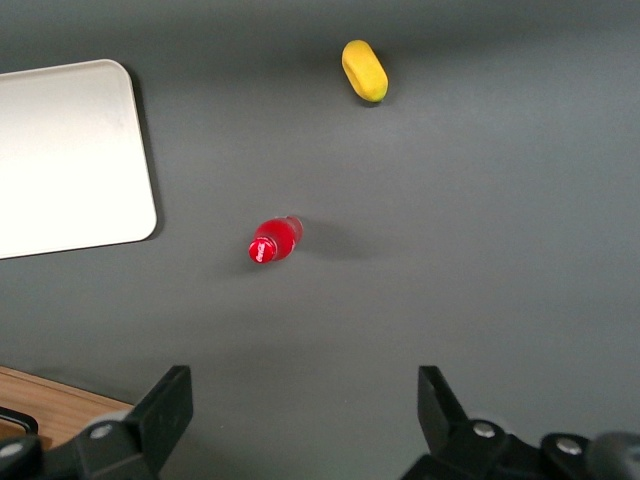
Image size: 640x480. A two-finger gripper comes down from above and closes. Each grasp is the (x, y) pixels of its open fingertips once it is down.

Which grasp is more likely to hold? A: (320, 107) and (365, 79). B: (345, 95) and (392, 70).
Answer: B

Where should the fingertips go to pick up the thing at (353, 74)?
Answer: [[343, 85], [383, 61]]

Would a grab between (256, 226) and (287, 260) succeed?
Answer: Yes

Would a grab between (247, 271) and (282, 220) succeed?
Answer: Yes

